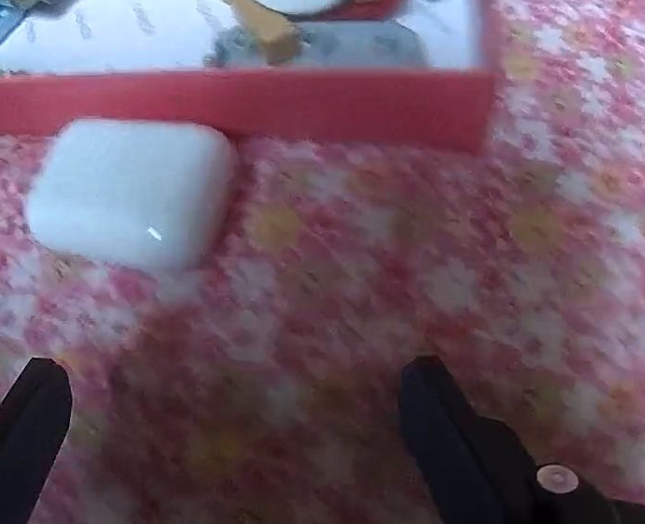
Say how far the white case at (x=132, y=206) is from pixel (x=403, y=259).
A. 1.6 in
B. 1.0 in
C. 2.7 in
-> C
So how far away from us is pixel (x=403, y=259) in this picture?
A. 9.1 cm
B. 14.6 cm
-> B
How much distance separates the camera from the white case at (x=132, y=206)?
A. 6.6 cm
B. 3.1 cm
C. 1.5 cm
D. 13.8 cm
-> D
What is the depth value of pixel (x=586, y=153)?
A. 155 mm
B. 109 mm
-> A
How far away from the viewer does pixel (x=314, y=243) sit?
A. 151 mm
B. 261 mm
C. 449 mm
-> A
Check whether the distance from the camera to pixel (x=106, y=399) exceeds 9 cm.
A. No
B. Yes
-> B
